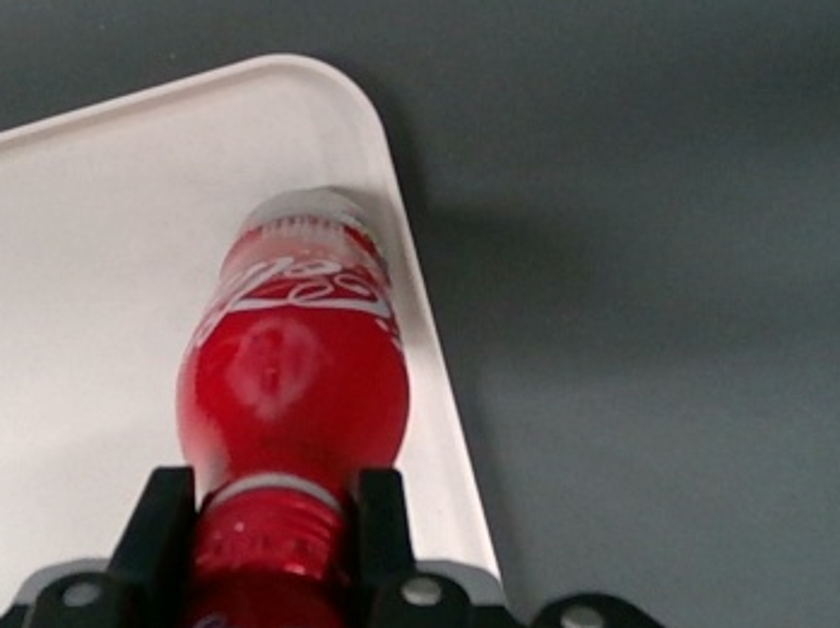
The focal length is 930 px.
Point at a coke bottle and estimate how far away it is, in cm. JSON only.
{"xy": [292, 359], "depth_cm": 17.6}
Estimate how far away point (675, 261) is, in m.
0.29
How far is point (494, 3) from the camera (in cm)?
29.6
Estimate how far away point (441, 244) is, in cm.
30.5
